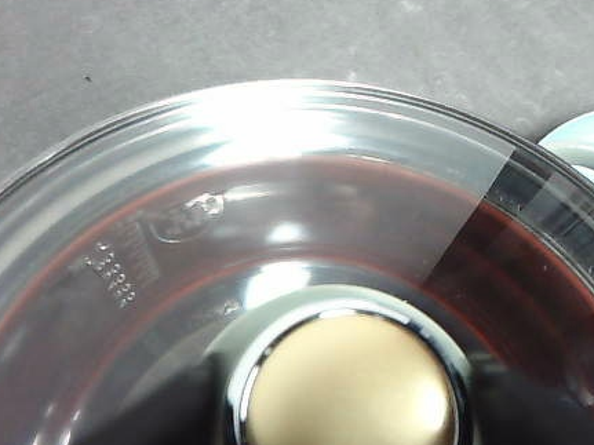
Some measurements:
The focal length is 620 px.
Between the spot at x=517, y=317 and the spot at x=452, y=19, the one that comes first in depth is the spot at x=517, y=317.
The lid @ x=309, y=230 has a depth from the camera of 8.1 in.
The estimated depth of the spot at x=181, y=143 from the camera is 7.7 in.
The spot at x=82, y=75 is at a depth of 15.1 in.
The distance from the camera to the spot at x=547, y=314 is 7.5 in.
